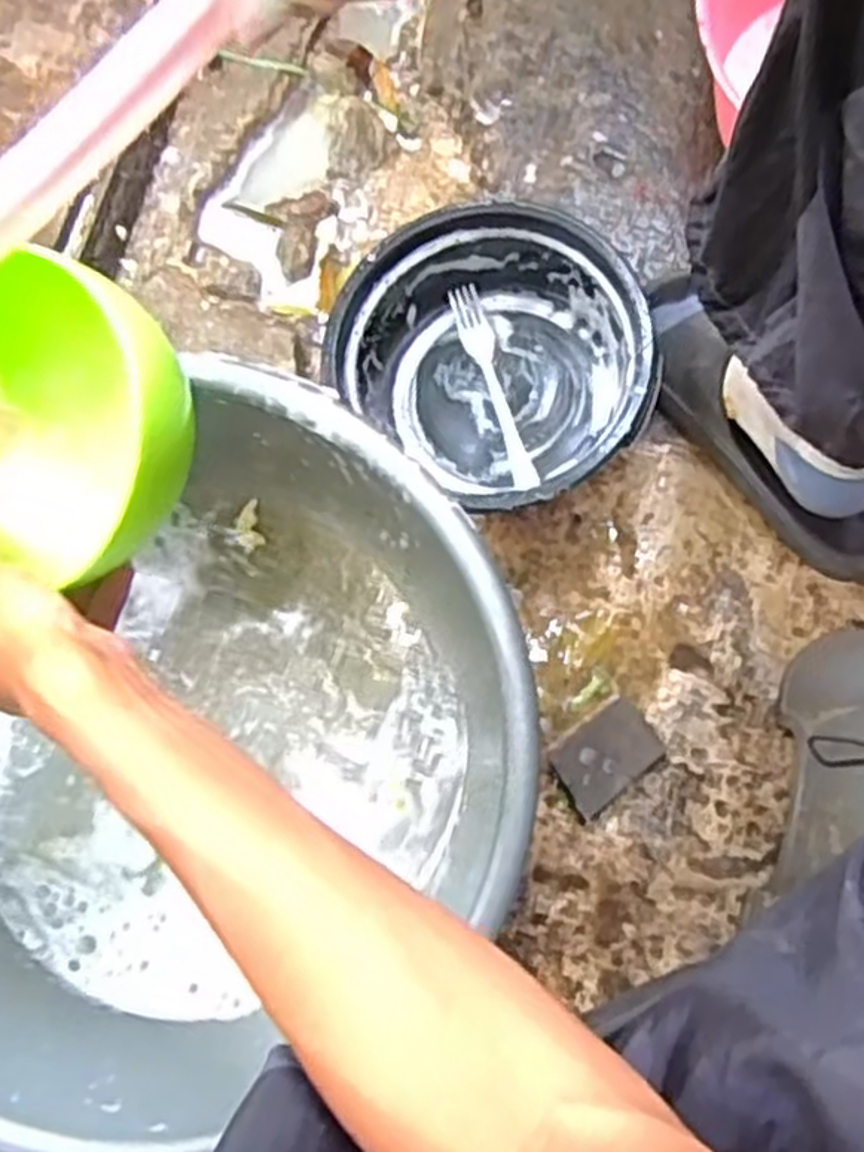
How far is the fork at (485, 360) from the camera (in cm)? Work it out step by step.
Endpoints: (459, 286), (534, 490)
Actual span ~ 17.1 cm
Apparent span = sqrt((534 - 459)**2 + (490 - 286)**2) = 217 px
Focal length ~ 1000 px
Distance from the camera = focal length * actual span / apparent span = 1000 * 17.1 / 217 = 78.8 cm
